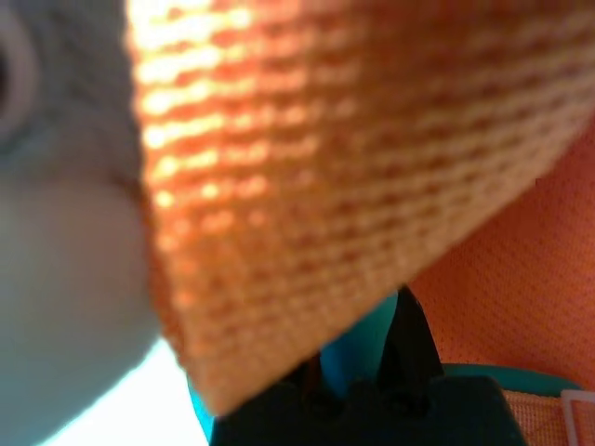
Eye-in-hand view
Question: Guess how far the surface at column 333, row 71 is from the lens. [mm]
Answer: Roughly 43 mm.

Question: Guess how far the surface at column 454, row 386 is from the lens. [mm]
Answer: Roughly 65 mm.

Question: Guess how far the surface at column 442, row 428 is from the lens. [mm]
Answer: Roughly 59 mm.

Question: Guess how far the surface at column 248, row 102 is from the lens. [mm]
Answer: Roughly 44 mm.

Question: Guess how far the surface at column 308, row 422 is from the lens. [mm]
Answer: Roughly 61 mm.

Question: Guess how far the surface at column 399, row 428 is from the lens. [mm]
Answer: Roughly 59 mm.

